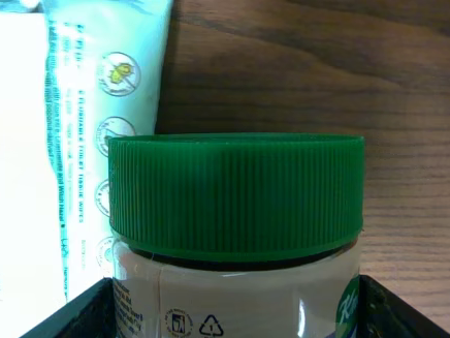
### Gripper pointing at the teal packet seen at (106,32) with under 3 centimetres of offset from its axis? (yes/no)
No.

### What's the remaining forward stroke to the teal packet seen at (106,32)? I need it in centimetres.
3.5 centimetres or so.

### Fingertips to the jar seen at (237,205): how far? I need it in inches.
Close to 1.7 inches.

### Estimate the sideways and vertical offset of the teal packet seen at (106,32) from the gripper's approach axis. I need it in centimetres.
Move the gripper 3.7 centimetres left and 7.1 centimetres up.

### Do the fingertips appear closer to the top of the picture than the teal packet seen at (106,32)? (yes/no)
No.

